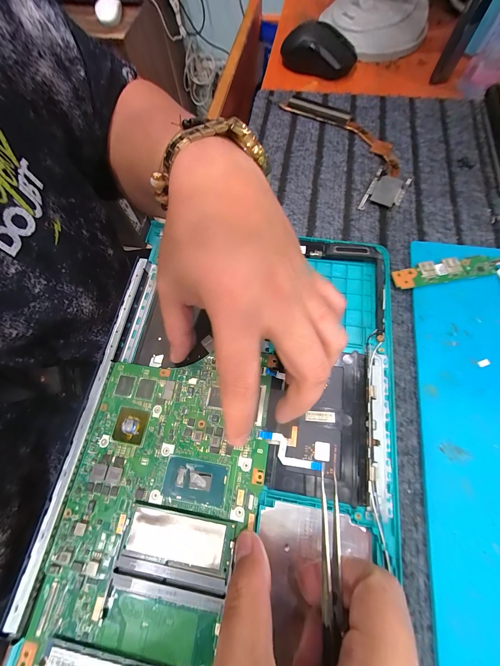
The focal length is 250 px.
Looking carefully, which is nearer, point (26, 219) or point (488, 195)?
point (26, 219)

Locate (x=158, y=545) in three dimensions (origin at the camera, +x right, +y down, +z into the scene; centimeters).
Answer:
(-5.8, 13.3, 15.8)

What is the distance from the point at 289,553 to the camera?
0.531 feet

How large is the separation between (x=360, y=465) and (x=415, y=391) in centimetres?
7.3

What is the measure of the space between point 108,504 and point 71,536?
28 millimetres

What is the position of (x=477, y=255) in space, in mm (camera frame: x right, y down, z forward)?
(205, -70, 228)

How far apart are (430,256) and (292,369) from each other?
18.9 cm

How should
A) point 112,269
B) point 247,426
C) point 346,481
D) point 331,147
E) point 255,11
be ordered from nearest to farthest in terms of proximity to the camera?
point 247,426 → point 346,481 → point 112,269 → point 331,147 → point 255,11

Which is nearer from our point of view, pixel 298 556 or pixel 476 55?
pixel 298 556

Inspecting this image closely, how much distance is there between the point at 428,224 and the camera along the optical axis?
25.0cm

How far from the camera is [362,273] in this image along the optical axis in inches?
8.95

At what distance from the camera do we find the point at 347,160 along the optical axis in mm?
287

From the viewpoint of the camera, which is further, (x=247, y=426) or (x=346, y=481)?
(x=346, y=481)

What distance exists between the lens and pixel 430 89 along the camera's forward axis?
348mm

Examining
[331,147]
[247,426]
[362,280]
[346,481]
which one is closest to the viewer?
[247,426]

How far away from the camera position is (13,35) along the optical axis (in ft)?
0.542

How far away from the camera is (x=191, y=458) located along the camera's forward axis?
17.7 centimetres

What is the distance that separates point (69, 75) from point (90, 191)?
8.0cm

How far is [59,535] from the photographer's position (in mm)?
165

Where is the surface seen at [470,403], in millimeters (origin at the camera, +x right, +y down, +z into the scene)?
(164, 52, 188)

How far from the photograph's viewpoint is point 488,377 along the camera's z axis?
0.194m

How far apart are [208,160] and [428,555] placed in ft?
0.918

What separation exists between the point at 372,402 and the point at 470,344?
0.098m
